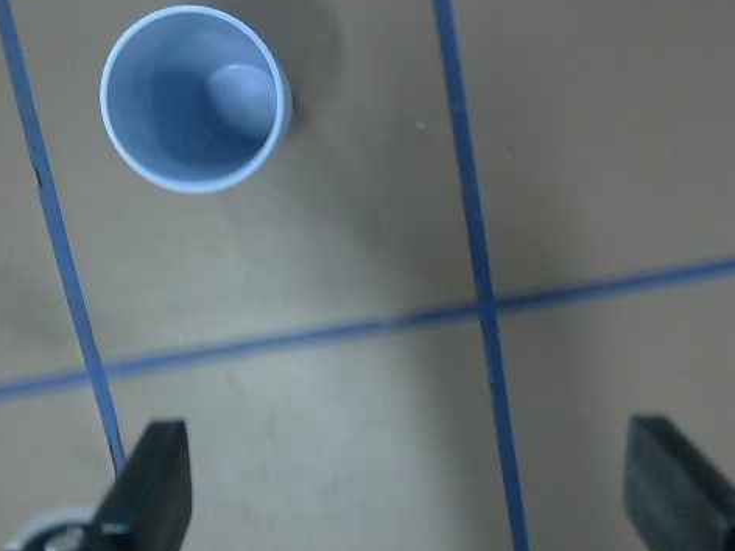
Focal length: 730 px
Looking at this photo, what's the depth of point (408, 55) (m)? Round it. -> 0.39 m.
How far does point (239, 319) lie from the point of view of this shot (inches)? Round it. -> 17 in.
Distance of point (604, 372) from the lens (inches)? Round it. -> 17 in.
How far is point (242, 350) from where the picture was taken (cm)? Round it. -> 43 cm.
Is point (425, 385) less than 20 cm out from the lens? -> Nope.
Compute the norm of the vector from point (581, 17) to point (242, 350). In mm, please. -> 266 mm.
